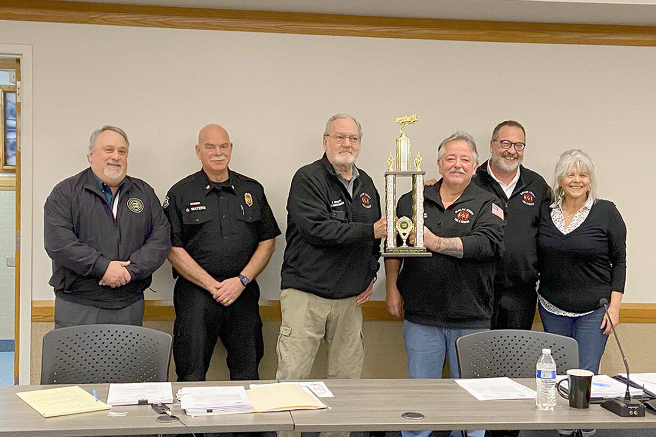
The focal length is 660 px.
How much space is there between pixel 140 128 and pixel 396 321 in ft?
6.32

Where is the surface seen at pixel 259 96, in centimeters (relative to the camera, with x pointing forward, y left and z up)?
(396, 41, 74)

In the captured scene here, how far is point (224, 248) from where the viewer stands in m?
3.54

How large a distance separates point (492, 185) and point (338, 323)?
121cm

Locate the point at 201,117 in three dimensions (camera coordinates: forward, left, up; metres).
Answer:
(3.92, 0.76, 0.60)

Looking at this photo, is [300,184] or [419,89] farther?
[419,89]

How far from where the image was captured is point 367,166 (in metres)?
4.08

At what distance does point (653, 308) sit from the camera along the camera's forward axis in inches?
165

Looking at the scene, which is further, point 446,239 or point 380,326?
point 380,326

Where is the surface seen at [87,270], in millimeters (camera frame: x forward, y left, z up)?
(3193, 1176, -255)

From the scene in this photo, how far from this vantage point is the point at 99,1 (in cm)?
377

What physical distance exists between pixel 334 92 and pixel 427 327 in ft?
5.13

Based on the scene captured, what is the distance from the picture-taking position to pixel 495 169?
3.82 metres

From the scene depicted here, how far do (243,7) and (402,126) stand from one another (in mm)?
1341

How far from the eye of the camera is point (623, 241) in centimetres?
356

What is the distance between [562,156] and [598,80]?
894 millimetres

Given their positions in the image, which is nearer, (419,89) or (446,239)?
(446,239)

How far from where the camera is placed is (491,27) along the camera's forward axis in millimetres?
4114

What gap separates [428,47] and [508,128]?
76cm

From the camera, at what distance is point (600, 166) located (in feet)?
13.9

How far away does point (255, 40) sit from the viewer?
156 inches
